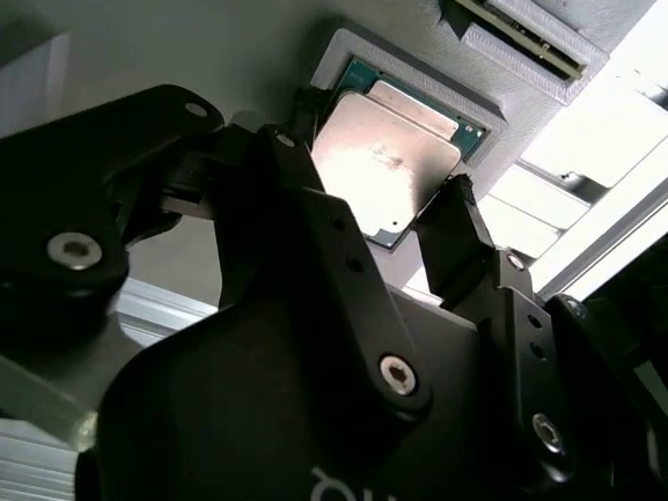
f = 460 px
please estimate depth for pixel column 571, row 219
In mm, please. 178
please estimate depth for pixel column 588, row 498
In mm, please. 76
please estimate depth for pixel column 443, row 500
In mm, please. 64
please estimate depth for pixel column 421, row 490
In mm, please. 64
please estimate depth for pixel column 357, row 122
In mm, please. 134
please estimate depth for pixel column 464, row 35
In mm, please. 106
